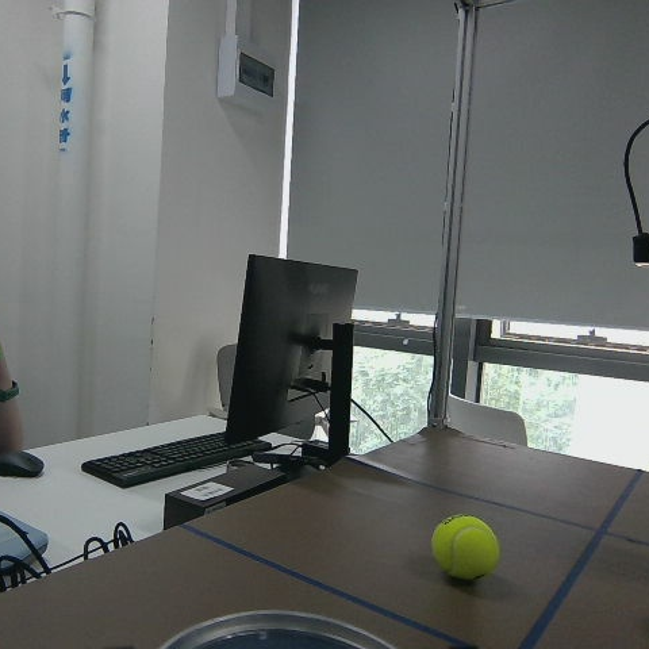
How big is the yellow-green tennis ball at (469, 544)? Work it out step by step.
Physical span: about 6.6 cm
Endpoints: (437, 560), (493, 533)
Apparent span = sqrt((493 - 437)^2 + (560 - 533)^2) = 62 px
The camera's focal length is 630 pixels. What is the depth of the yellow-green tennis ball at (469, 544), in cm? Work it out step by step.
Distance from the camera = focal length * physical span / apparent span = 630 * 6.6 / 62 = 67.1 cm
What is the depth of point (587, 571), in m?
0.714
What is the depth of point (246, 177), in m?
2.767
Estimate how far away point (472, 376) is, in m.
2.716
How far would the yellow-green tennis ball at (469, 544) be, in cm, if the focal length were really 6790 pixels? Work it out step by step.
Distance from the camera = focal length * physical span / apparent span = 6790 * 6.6 / 62 = 722.8 cm
